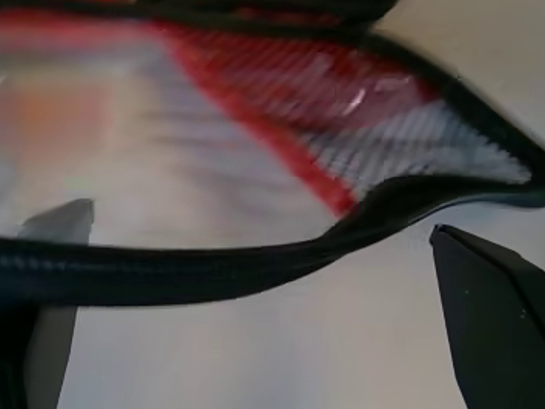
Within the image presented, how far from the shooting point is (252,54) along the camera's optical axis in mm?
260

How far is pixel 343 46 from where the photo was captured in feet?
0.911

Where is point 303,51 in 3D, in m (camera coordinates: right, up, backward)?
(0.013, 0.067, -0.270)

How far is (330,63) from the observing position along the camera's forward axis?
27.2cm

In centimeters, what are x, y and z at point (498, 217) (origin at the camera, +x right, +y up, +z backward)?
(9.2, -0.5, -25.9)

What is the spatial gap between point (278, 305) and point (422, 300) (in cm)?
5.7

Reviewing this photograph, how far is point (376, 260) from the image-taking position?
24.3 centimetres

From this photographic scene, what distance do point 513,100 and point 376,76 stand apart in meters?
0.072

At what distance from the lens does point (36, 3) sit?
22.4 centimetres

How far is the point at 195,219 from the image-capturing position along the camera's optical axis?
22.7 centimetres

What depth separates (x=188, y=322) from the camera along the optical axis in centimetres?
21.7

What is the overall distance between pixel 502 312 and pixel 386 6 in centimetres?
22.7

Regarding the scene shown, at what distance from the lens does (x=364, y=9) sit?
293mm

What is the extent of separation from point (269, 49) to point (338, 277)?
10.2 centimetres

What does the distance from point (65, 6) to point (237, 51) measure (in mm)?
72

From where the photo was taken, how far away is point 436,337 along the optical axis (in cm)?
23.5

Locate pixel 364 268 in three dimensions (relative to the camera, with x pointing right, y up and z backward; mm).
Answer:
(35, -25, -240)
